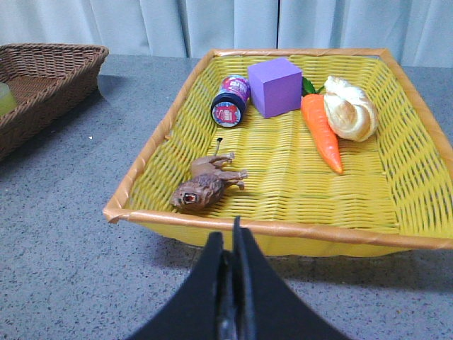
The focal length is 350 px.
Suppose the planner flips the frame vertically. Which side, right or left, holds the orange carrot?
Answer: right
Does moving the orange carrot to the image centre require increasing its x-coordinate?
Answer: no
